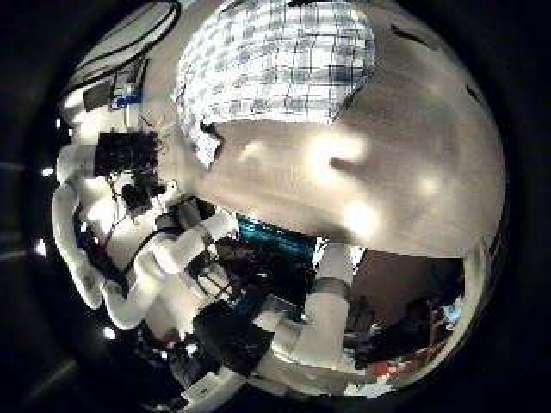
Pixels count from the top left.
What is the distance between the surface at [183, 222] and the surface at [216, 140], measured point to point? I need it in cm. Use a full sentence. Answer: The distance of the surface at [183, 222] from the surface at [216, 140] is about 169.7 cm.
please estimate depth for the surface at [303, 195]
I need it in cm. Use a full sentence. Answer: The surface at [303, 195] has a depth from the camera of 25.1 cm.
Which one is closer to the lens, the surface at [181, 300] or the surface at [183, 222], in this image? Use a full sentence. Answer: Of the surface at [181, 300] and the surface at [183, 222], the shallower in depth is the surface at [183, 222].
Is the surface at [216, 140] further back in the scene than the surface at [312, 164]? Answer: yes
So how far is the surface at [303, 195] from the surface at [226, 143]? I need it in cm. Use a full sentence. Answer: The actual distance between the surface at [303, 195] and the surface at [226, 143] is close to 22.3 cm.
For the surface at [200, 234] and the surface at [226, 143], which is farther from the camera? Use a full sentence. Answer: In this photo, of the surface at [200, 234] and the surface at [226, 143], the more distant one is the surface at [200, 234].
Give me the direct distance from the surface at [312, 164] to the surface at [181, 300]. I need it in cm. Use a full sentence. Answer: The surface at [312, 164] and the surface at [181, 300] sit about 530.5 cm from each other.
